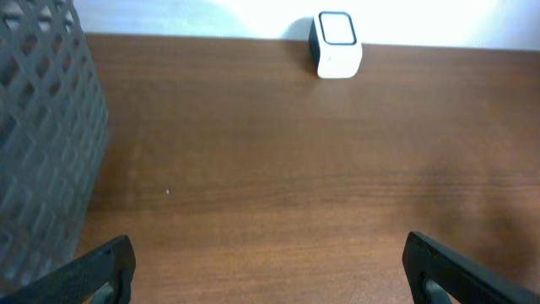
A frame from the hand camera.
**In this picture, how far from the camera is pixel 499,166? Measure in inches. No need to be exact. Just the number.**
20

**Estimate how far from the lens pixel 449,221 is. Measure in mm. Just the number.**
419

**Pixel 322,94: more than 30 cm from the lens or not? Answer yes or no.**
yes

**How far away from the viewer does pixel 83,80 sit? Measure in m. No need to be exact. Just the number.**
0.31

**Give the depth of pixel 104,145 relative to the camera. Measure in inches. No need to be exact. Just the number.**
15

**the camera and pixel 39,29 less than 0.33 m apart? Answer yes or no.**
yes

